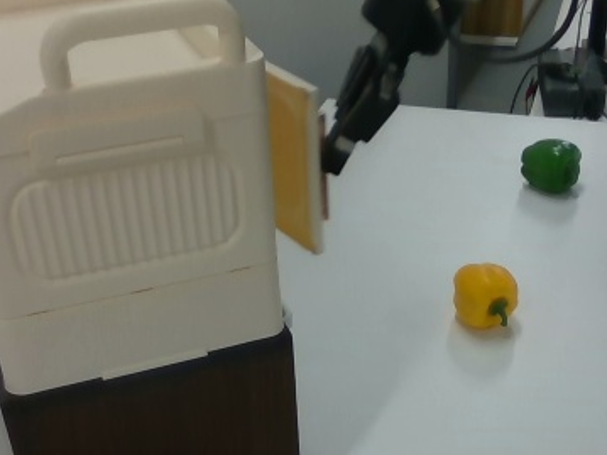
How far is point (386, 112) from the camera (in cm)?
84.1
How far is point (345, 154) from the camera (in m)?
0.900
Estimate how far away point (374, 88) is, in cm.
82.6
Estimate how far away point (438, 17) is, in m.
0.825
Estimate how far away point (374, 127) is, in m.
0.860
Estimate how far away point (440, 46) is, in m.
0.851
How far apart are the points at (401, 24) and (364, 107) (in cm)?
7.0
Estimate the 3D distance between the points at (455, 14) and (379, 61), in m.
0.071
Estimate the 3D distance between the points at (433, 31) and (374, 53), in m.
0.060
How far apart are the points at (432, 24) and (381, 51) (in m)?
0.048
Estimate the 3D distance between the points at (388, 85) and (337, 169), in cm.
10.3
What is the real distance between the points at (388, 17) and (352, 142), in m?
0.111
